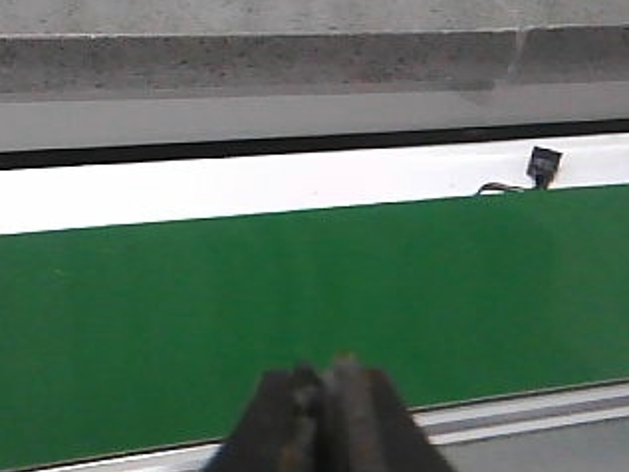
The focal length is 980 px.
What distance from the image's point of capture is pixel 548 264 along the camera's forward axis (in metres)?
0.506

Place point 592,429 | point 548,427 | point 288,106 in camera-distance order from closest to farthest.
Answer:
point 548,427, point 592,429, point 288,106

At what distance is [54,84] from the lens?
627 millimetres

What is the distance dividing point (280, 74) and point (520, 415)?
12.82 inches

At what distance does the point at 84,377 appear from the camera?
0.403 meters

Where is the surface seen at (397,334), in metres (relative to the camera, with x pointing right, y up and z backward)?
(0.038, -0.045, -0.447)

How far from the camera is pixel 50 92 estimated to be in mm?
630

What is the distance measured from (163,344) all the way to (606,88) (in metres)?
0.469

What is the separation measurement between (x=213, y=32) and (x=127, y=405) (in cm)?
31.7

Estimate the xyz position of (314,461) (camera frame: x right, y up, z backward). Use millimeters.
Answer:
(0, -21, -92)

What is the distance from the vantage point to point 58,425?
1.249 feet

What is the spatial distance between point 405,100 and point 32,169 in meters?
0.268

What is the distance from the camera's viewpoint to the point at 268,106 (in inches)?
27.13

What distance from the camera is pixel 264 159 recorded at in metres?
0.697

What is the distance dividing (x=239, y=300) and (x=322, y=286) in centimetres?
4.2

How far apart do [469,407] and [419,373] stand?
0.085 ft

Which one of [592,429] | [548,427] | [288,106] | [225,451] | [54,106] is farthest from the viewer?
[288,106]

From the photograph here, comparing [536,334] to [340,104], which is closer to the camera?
[536,334]

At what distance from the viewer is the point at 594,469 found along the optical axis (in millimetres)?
493

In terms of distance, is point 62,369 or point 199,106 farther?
point 199,106

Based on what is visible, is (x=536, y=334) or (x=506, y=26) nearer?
(x=536, y=334)

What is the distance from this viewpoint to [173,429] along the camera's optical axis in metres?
0.385

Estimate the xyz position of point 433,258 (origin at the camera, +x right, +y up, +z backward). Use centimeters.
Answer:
(6.1, -1.2, -49.8)
